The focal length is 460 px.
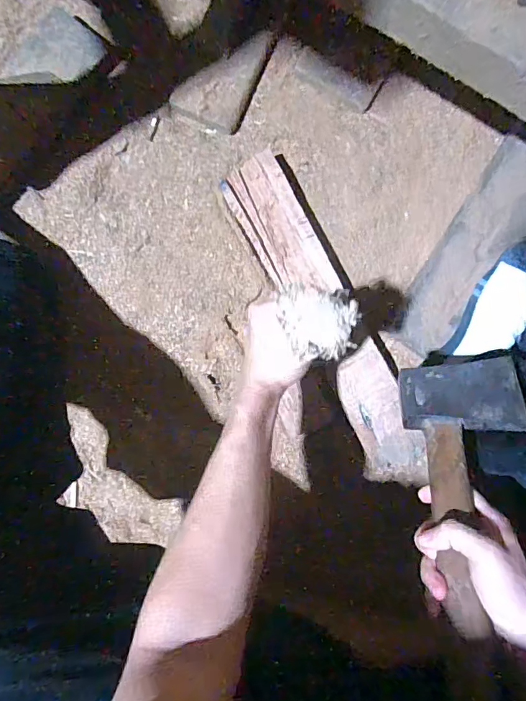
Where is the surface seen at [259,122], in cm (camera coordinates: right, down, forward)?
(-0.5, -30.9, 62.8)

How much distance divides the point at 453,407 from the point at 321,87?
18.23 inches

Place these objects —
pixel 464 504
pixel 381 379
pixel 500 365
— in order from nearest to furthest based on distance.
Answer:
pixel 464 504, pixel 500 365, pixel 381 379

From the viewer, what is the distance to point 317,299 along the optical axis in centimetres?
37.7

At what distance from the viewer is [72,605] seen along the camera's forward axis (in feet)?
1.23

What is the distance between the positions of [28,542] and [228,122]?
1.777 ft

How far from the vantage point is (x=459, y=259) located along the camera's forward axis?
0.60 metres

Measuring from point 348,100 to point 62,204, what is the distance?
1.334 ft

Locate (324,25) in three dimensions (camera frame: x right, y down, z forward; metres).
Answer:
(0.081, -0.426, 0.610)

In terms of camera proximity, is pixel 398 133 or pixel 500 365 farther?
pixel 398 133

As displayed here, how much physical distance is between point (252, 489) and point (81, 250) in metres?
0.41

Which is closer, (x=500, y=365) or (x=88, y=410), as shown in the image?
(x=500, y=365)

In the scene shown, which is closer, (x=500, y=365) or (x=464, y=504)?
(x=464, y=504)

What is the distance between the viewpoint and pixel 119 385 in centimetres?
63.4

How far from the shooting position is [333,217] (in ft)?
2.08

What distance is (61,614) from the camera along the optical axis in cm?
36.6

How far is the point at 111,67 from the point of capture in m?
0.61

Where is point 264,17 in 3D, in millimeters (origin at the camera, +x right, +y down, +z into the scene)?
(2, -437, 609)

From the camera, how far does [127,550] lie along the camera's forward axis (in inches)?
16.91

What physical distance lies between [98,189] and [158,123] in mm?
121

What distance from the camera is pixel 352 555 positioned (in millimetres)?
598

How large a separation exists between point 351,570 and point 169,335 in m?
0.38

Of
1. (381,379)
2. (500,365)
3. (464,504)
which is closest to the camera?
(464,504)
